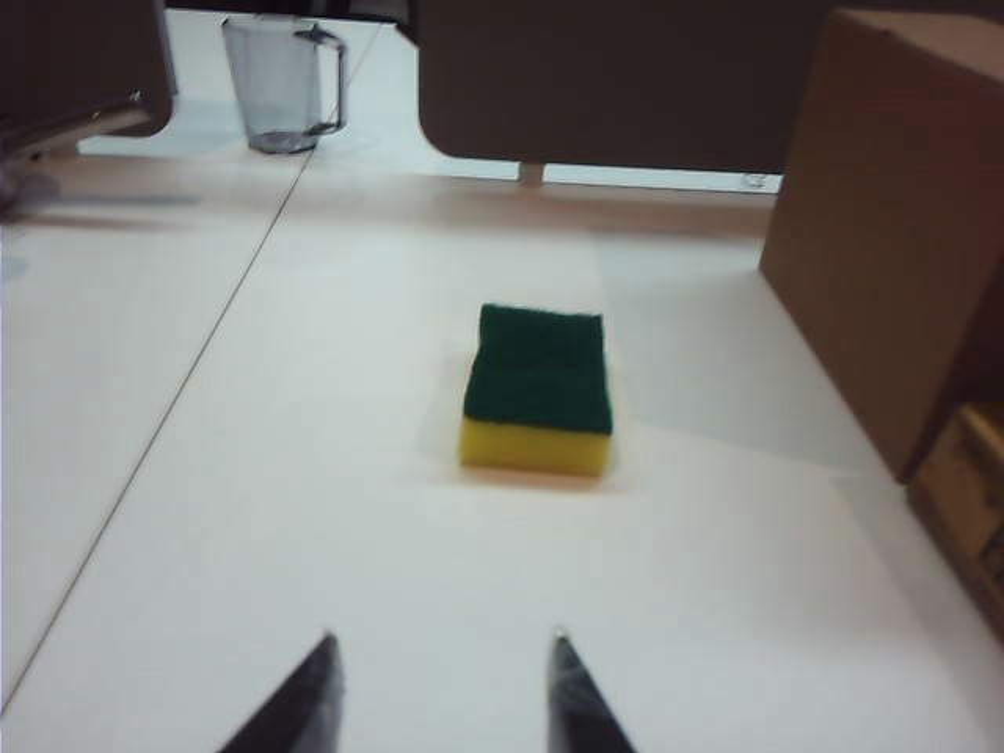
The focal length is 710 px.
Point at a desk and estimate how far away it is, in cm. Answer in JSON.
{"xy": [312, 518], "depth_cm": 29.9}
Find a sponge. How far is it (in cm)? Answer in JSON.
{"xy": [540, 389], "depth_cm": 34.1}
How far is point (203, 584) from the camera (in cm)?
26.9
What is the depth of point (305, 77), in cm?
62.1
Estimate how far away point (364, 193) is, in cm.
59.7
